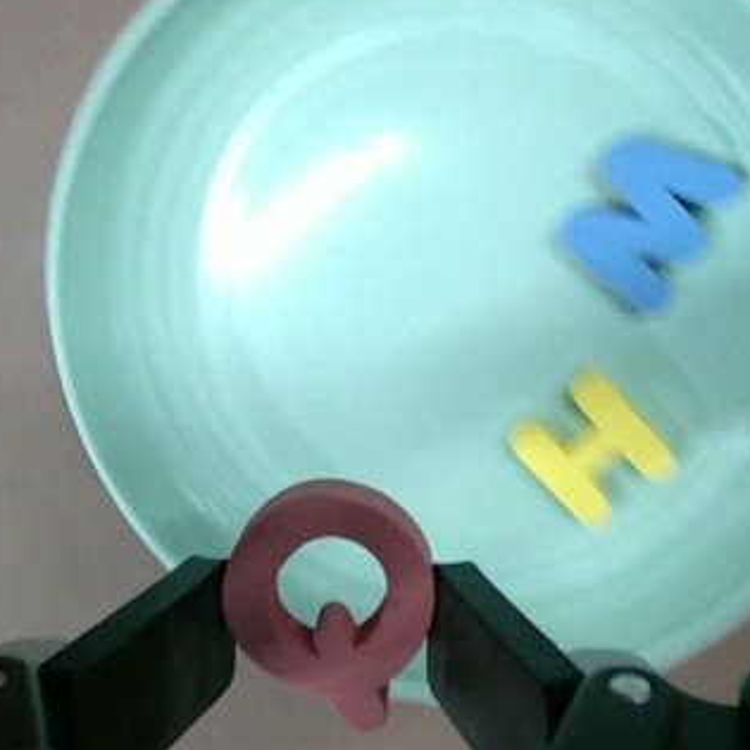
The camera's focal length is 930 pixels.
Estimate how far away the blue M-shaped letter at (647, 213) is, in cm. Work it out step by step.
True span ≈ 3.5 cm
Edges: (604, 283), (685, 153)
Span in the image = √((685 − 604)² + (283 − 153)²) = 153 px
Distance = focal length × true span ÷ span in the image = 930 × 3.5 ÷ 153 = 21.3 cm
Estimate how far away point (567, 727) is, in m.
0.098
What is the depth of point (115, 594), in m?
0.284
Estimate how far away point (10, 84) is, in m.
0.258
